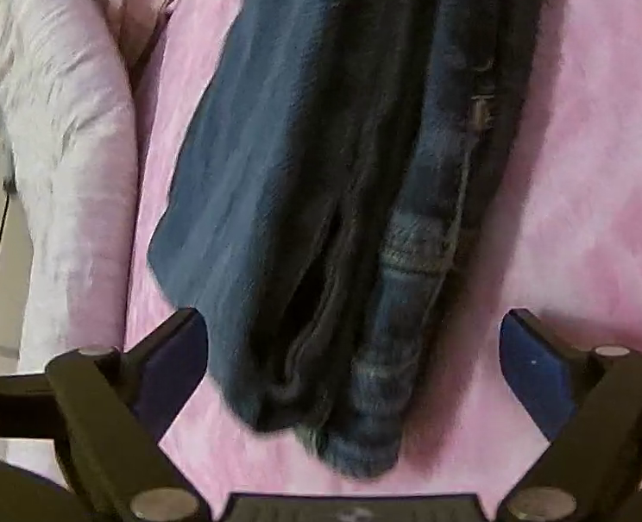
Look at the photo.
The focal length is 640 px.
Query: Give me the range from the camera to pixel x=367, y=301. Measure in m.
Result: about 0.198 meters
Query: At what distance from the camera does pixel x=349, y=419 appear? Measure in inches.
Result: about 8.1 inches
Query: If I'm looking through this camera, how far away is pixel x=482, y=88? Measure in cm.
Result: about 17.9 centimeters
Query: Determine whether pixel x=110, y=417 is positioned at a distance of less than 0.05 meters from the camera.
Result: no
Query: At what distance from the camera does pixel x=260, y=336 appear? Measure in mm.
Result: about 201 millimeters
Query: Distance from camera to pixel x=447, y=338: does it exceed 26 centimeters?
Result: no
